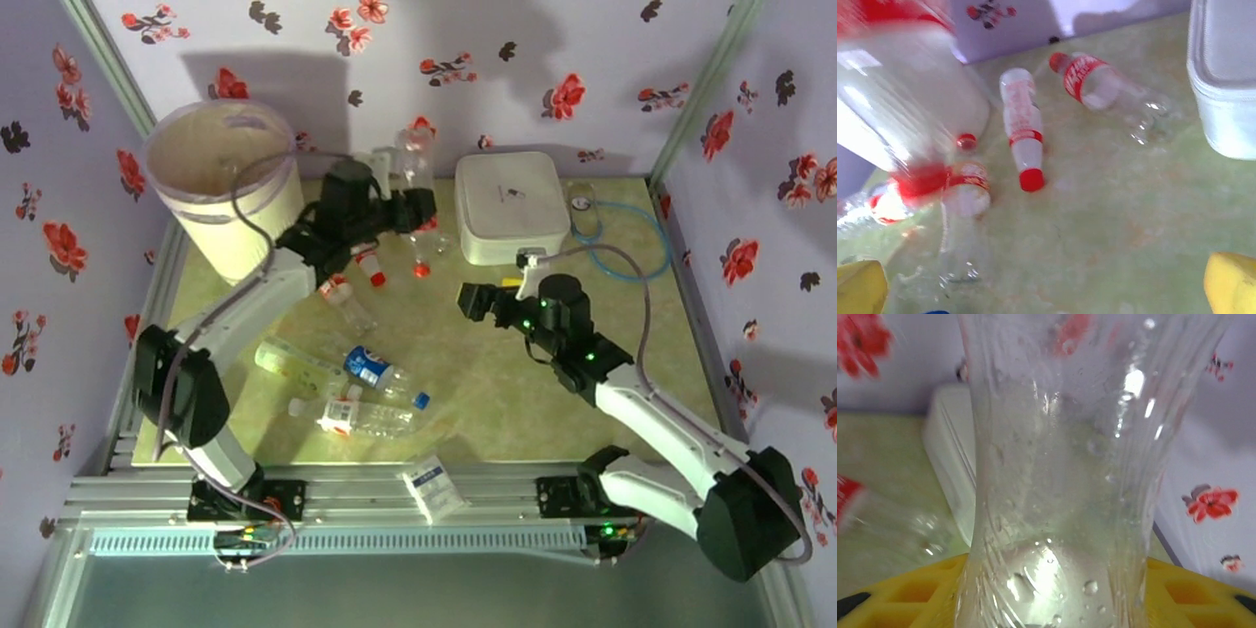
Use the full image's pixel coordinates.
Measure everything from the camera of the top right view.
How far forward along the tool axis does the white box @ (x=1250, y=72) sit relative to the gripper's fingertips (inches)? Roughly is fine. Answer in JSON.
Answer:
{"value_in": 7}
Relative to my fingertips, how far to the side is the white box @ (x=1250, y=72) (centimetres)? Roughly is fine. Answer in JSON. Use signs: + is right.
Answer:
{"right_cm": 16}
